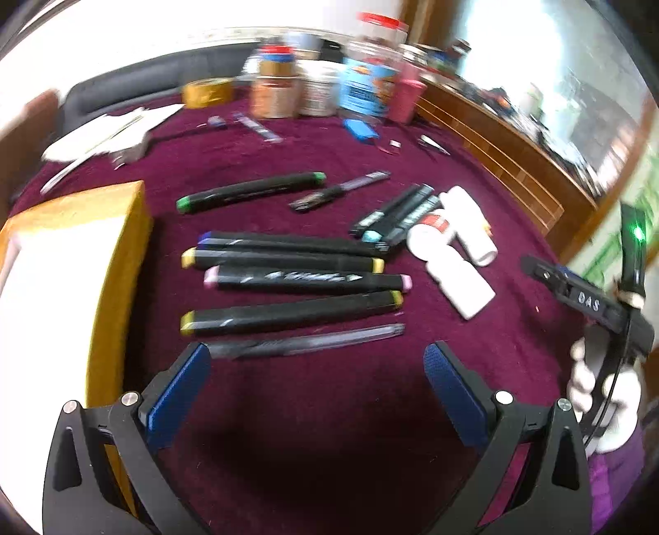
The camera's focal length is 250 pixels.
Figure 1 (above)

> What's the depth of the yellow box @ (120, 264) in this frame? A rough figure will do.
Depth: 131 mm.
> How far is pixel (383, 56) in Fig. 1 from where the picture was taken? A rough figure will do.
Roughly 320 mm from the viewpoint.
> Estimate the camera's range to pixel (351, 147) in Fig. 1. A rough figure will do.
Estimated at 350 mm.
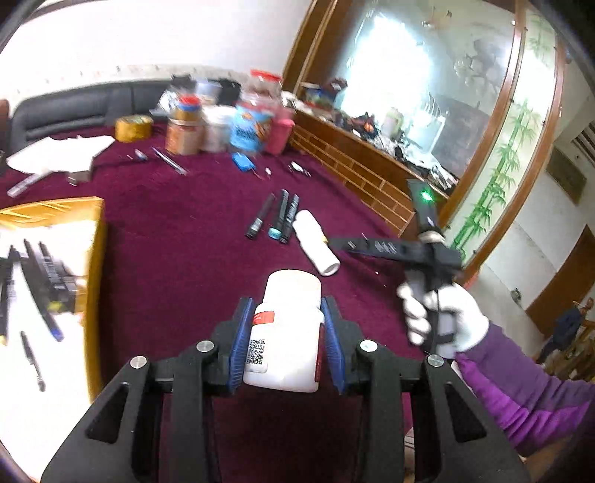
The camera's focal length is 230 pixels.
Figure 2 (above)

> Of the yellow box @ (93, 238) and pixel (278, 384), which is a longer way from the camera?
The farther one is the yellow box @ (93, 238).
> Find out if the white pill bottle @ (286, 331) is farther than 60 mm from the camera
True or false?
True.
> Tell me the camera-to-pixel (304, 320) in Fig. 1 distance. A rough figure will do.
Pixel (304, 320) in Fig. 1 sits about 162 mm away.
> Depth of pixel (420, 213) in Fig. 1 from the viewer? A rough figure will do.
Somewhere near 251 mm.
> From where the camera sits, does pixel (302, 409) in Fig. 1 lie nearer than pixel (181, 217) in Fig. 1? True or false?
True.
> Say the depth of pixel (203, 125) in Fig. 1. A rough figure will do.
Close to 342 mm.
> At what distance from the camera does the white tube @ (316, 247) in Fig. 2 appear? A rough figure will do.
Somewhere near 318 mm.
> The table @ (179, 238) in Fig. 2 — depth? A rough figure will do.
The table @ (179, 238) in Fig. 2 sits about 274 mm away.
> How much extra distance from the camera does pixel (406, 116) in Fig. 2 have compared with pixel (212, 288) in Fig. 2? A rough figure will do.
Pixel (406, 116) in Fig. 2 is farther by 738 mm.
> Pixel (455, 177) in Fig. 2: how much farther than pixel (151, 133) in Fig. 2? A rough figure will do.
Approximately 294 mm.
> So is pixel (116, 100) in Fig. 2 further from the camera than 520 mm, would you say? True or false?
True.
